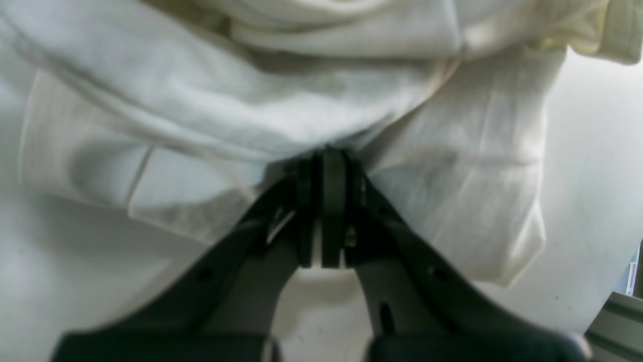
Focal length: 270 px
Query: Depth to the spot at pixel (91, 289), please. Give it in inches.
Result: Estimated at 4.1 in.
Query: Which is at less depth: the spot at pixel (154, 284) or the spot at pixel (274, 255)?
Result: The spot at pixel (274, 255) sits closer.
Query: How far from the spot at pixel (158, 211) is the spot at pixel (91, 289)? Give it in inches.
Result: About 1.7 in.
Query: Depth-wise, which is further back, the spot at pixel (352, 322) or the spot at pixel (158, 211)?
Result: It would be the spot at pixel (352, 322).
